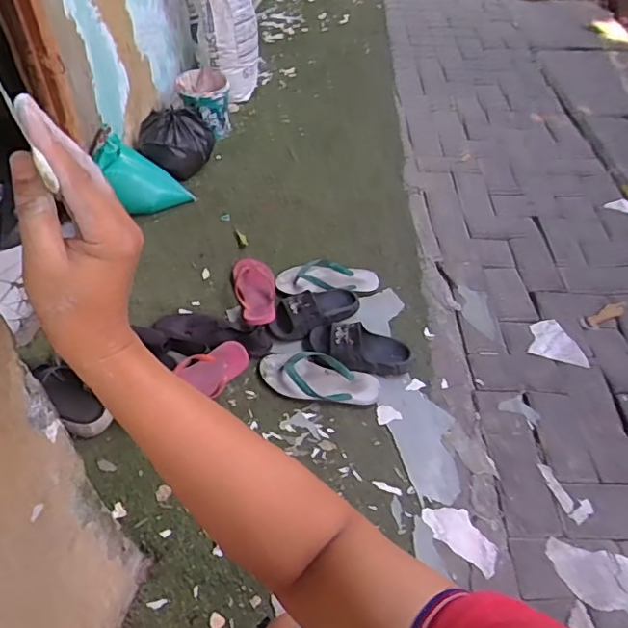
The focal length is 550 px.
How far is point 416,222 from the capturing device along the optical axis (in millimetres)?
1631

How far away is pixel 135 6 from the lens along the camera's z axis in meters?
1.608

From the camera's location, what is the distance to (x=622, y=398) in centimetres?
133.2

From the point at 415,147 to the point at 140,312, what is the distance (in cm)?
119.0

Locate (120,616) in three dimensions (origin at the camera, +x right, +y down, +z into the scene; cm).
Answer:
(-29.9, 47.0, 84.9)

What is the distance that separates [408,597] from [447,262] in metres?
1.236

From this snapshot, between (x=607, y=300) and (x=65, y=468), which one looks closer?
(x=65, y=468)

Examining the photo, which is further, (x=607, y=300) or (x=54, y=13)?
(x=607, y=300)

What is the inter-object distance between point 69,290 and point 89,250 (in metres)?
0.027

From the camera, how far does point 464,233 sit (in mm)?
1625

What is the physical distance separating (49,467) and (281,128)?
1.556 m

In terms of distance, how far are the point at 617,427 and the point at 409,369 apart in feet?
1.723

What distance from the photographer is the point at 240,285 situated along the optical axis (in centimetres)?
131.3

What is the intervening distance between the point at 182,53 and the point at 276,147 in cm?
58.1

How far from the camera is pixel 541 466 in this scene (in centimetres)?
115.1

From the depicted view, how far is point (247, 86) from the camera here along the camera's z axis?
6.677 ft

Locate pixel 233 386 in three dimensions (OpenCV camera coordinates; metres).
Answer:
(-0.169, 0.153, 1.149)

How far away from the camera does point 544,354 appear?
1.374 metres

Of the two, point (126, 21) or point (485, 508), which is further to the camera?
point (126, 21)

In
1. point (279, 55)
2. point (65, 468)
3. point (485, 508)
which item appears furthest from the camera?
point (279, 55)

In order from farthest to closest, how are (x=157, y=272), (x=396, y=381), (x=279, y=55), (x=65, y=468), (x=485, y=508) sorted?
(x=279, y=55) → (x=157, y=272) → (x=396, y=381) → (x=485, y=508) → (x=65, y=468)

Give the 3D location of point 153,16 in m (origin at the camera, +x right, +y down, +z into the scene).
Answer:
(-0.512, -0.949, 1.749)

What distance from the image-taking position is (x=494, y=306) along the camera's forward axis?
4.706 ft
